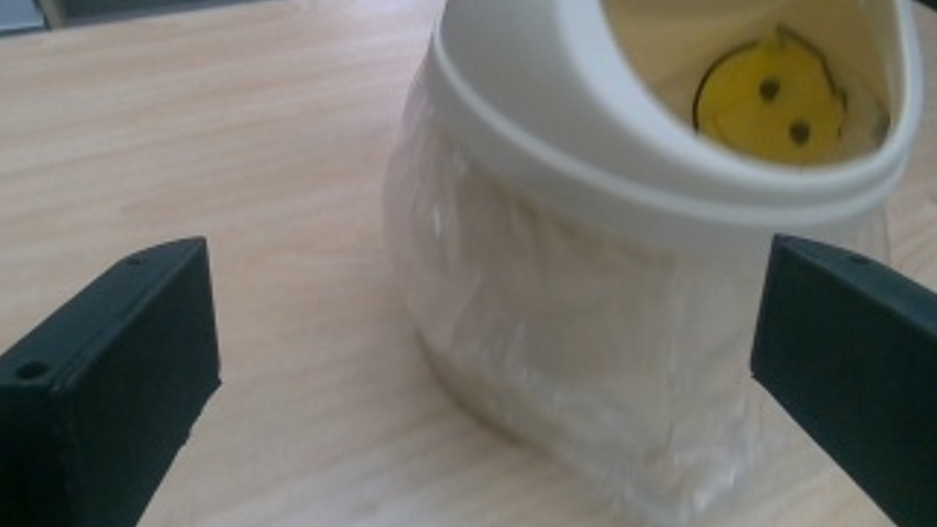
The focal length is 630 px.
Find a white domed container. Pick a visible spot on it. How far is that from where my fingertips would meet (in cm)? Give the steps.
Where the fingertips would meet: pixel (473, 272), depth ≈ 11.4 cm
White domed container: pixel (583, 222), depth ≈ 14.8 cm
Forward = object depth - fingertip depth = 14.8 - 11.4 = 3.4 cm
Right of the fingertips ≈ 2.9 cm
Down from the fingertips ≈ -0.9 cm
Total distance = √(forward² + right² + down²) = √(3.4² + 2.9² + (-0.9)²) = 4.6 cm
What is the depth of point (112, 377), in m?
0.068
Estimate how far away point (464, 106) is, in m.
0.158
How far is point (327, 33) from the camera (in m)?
0.433
